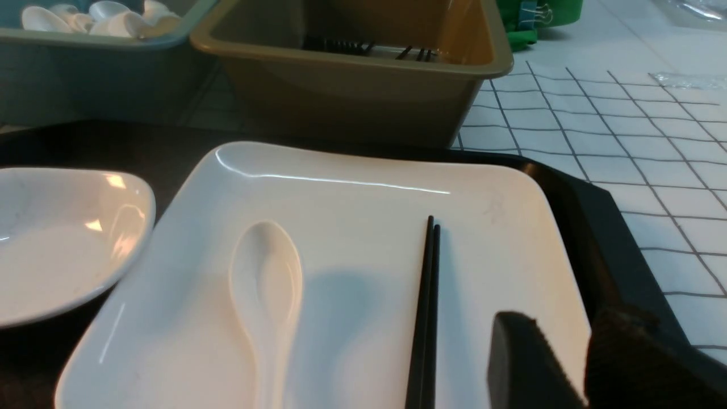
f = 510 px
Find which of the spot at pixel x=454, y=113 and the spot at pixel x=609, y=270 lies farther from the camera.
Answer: the spot at pixel x=454, y=113
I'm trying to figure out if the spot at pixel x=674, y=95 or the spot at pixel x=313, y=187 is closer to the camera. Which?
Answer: the spot at pixel x=313, y=187
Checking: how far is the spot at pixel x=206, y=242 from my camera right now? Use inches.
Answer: roughly 12.9 in
